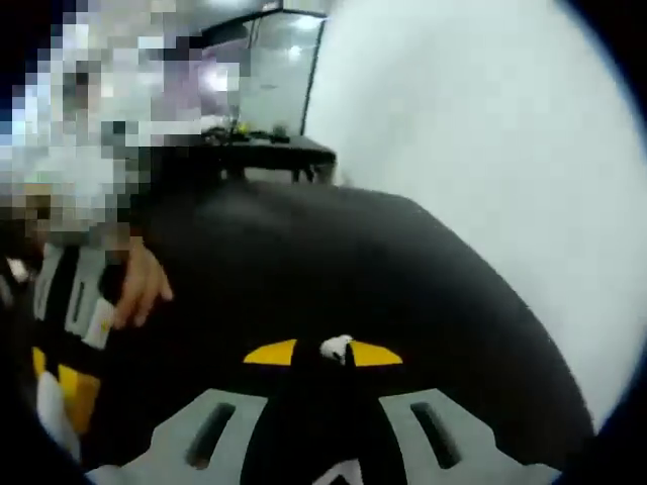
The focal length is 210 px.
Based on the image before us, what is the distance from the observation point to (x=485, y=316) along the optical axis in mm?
174

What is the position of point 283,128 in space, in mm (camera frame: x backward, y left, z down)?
(-1917, 404, -1172)

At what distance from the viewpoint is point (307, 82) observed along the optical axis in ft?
5.399

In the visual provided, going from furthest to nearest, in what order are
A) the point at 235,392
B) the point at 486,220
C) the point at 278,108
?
the point at 278,108 → the point at 486,220 → the point at 235,392

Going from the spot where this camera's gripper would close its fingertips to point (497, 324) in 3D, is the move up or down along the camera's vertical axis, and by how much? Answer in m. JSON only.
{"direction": "down", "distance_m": 0.033}

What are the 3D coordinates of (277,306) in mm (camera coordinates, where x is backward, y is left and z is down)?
(-155, 35, 47)

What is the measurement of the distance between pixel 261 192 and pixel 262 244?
17.3 cm

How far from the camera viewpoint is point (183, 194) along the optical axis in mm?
307

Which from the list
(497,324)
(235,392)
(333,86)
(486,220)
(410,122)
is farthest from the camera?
(333,86)

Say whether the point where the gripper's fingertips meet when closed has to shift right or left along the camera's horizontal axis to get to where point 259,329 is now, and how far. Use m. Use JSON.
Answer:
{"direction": "left", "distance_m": 0.055}

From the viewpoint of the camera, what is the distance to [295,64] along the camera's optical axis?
153.4 centimetres

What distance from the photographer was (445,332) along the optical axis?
0.153 m

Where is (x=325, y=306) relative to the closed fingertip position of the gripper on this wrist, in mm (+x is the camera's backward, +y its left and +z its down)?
(-36, 10, -6)

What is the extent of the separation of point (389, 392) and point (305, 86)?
227.6 cm

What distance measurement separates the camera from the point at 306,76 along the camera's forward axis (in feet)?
5.275

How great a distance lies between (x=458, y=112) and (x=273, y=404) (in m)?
0.523

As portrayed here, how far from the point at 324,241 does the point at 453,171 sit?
333 millimetres

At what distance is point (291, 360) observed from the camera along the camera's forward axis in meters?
0.087

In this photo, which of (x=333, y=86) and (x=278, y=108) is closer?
(x=333, y=86)

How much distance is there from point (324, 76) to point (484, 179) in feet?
5.165

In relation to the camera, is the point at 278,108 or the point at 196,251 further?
the point at 278,108

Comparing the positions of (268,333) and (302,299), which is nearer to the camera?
(268,333)

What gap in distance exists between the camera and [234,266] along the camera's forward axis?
0.185 metres

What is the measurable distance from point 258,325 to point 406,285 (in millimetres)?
147

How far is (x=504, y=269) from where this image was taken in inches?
10.13

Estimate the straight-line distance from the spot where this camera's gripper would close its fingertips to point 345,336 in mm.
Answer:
6

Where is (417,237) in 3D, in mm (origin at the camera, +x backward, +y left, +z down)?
(-309, -144, -10)
